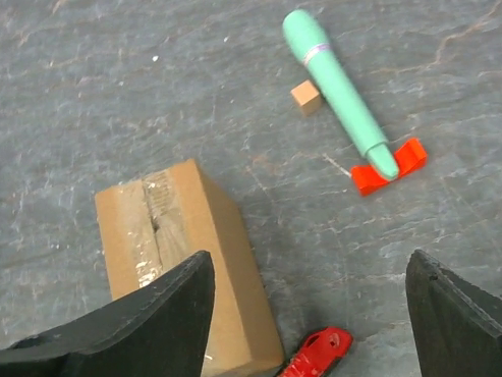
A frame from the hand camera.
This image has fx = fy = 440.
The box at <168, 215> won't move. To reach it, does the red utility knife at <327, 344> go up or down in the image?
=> up
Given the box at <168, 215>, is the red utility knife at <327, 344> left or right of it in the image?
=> right
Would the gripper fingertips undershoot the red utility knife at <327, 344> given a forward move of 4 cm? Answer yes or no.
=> yes
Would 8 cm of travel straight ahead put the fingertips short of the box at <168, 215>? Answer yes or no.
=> yes
